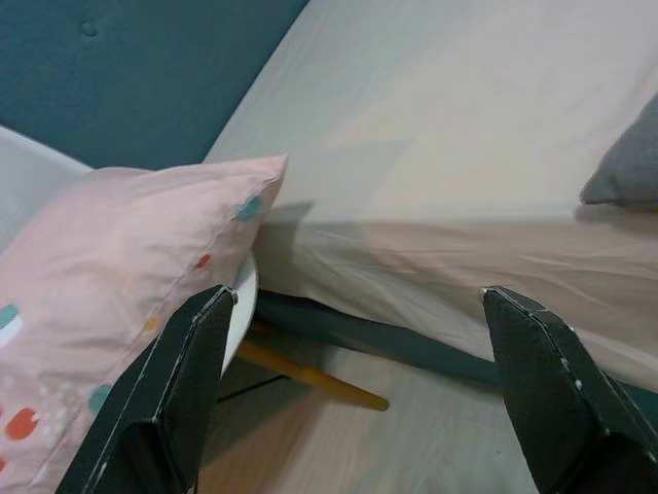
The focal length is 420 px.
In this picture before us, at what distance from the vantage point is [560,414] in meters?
0.075

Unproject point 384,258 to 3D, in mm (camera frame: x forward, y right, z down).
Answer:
(497, 62, 14)

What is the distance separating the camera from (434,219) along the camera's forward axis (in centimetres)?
42.7

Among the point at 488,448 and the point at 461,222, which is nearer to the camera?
the point at 461,222

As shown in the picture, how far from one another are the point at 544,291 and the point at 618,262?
0.075 metres

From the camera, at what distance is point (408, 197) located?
0.470m

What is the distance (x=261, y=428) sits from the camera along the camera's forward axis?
0.936m

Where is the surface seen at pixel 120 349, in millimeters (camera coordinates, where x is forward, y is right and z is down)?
(396, -200, 97)

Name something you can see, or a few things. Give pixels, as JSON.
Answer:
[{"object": "chair", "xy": [244, 310]}]

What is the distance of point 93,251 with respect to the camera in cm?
43.5

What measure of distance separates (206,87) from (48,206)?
1.405 feet

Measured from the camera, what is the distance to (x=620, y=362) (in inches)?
15.51

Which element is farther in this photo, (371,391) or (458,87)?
(371,391)

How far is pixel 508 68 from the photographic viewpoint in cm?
51.2

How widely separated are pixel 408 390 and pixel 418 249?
0.453m

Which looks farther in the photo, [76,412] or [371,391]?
[371,391]

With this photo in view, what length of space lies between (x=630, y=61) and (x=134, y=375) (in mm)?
505

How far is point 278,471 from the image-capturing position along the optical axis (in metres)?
0.843
